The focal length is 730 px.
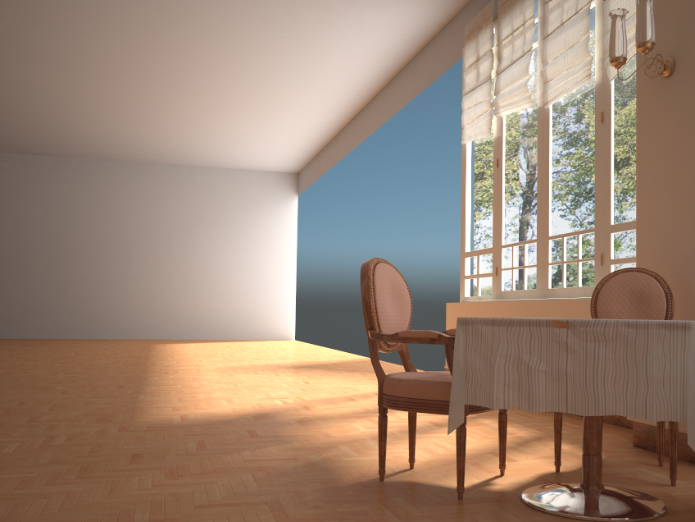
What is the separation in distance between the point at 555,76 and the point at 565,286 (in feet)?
5.36

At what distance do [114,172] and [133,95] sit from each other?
5.42 m

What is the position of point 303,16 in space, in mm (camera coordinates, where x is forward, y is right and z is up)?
(8269, -489, 2747)

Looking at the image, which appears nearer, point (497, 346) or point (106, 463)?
point (497, 346)

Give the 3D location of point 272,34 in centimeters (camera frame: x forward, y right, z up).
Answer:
(883, -90, 271)

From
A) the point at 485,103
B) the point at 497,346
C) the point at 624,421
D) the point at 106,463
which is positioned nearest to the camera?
the point at 497,346

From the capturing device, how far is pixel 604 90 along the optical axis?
5067 millimetres

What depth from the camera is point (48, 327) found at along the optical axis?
1602cm

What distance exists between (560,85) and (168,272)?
41.4 ft

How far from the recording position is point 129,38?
913 centimetres

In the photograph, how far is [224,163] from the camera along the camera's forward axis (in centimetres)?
1667

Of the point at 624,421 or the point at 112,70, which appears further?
the point at 112,70

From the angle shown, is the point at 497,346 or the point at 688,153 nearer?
the point at 497,346

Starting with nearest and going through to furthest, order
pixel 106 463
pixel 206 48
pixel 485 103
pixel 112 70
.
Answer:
1. pixel 106 463
2. pixel 485 103
3. pixel 206 48
4. pixel 112 70

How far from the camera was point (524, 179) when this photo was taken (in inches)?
243

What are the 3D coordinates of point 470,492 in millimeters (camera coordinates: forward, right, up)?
(2783, 479, -896)

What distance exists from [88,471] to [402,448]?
58.8 inches

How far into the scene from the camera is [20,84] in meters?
11.1

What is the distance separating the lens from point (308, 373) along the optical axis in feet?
26.4

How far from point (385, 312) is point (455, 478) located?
76cm

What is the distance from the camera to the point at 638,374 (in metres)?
2.23

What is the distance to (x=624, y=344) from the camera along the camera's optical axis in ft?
7.39

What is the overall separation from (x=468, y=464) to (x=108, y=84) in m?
9.44
